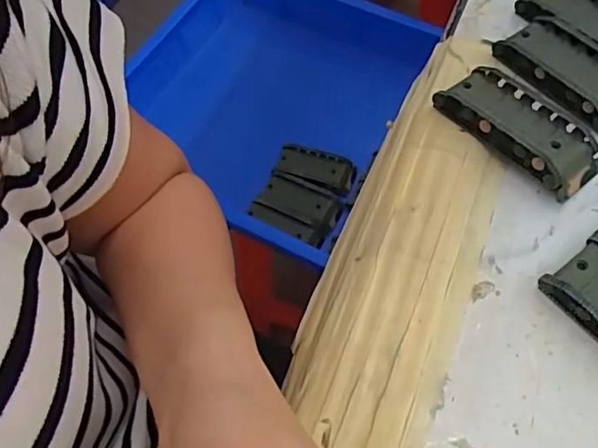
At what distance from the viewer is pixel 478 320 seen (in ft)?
0.92

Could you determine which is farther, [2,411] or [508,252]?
[508,252]

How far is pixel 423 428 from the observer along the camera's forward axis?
0.26 metres

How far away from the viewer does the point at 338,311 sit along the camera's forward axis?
0.946 ft

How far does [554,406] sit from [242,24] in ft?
2.33

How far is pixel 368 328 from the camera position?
281 mm

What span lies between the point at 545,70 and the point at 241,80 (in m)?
0.60

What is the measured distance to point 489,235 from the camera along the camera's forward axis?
0.30 meters

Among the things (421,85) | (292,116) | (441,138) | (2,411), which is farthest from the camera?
(292,116)

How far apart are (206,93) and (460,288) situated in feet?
2.27

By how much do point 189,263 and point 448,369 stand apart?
0.14 meters

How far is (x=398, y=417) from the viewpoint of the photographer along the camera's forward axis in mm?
260

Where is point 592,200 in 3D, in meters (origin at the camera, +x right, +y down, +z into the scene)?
(0.169, -0.014, 0.314)

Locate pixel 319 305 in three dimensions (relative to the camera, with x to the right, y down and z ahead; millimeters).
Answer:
(11, 43, 296)

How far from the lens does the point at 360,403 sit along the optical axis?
26.2cm

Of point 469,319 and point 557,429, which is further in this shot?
point 469,319

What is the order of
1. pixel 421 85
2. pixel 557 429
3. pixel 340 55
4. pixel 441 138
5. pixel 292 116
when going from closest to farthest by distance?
pixel 557 429 < pixel 441 138 < pixel 421 85 < pixel 340 55 < pixel 292 116

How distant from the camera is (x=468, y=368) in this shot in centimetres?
27.1

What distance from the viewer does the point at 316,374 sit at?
0.884ft

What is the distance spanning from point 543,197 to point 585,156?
0.109ft

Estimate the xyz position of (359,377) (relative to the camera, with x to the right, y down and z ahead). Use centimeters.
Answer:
(2.9, 7.3, 26.6)

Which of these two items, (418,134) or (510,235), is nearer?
(510,235)

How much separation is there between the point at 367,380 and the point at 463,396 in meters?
0.05
